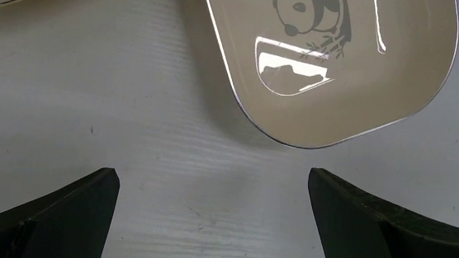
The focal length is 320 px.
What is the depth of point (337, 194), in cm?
11.5
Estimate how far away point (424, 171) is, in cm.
24.5
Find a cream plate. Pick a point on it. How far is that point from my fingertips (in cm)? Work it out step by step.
Where the fingertips would meet: pixel (211, 174), depth ≈ 14.9 cm
Cream plate: pixel (336, 28), depth ≈ 20.8 cm
Ahead = object depth − fingertip depth = 20.8 − 14.9 = 5.9 cm
Right of the fingertips ≈ 7.8 cm
Down from the fingertips ≈ -8.8 cm
Straight-line distance = √(ahead² + right² + down²) = √(5.9² + 7.8² + (-8.8)²) = 13.2 cm
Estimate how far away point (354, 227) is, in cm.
10.0
